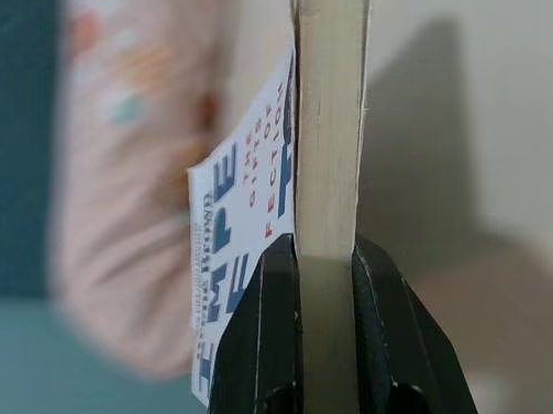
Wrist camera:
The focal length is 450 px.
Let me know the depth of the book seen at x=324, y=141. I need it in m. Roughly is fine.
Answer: approx. 0.10 m
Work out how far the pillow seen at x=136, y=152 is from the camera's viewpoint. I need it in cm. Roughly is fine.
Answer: approx. 42 cm
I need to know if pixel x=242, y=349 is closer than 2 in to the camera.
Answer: no
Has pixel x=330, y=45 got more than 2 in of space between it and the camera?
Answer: yes
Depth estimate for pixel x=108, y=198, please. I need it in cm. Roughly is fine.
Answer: approx. 43 cm
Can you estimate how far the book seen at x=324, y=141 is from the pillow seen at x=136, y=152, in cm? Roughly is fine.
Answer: approx. 35 cm
